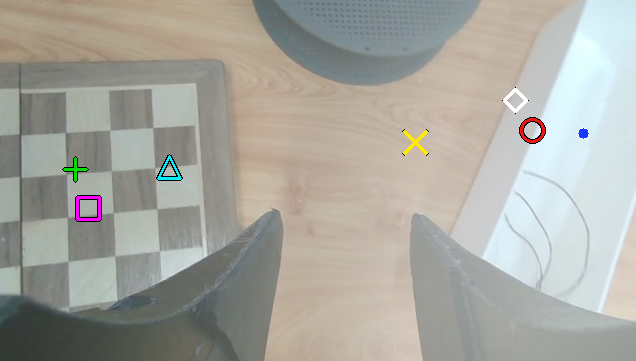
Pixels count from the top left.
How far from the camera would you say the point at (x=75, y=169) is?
About 0.313 metres
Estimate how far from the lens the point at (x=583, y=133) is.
About 0.398 metres
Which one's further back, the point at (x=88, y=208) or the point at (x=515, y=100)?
The point at (x=515, y=100)
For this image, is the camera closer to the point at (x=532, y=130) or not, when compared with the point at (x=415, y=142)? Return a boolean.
True
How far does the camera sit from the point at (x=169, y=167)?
About 0.322 metres
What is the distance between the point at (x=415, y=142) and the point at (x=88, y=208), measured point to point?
About 0.266 metres
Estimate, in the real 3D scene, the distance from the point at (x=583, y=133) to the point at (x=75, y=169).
About 0.448 metres
